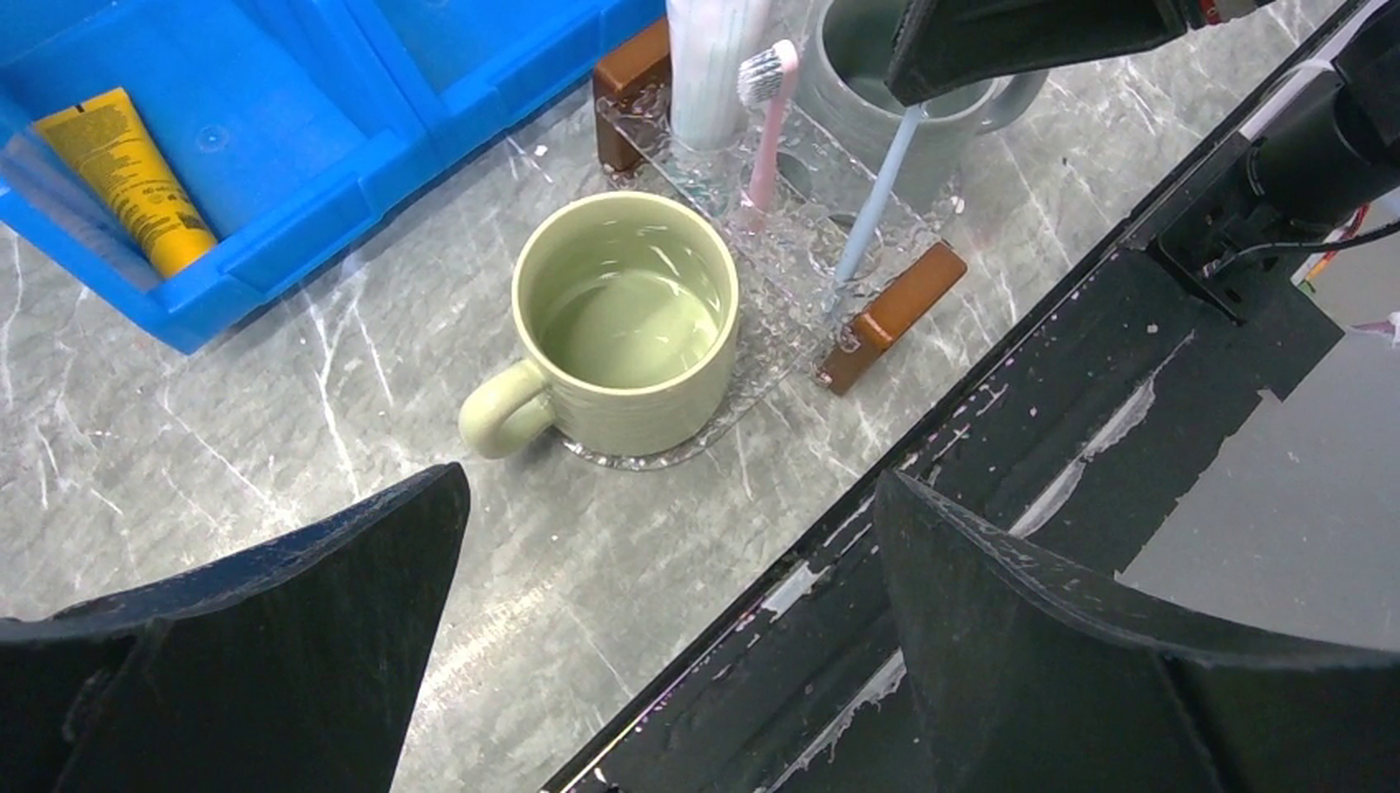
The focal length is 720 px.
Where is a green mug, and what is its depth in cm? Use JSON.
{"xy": [661, 397], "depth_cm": 28.3}
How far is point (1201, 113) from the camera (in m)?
0.452
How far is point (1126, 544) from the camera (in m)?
0.362
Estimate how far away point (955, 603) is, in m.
0.104
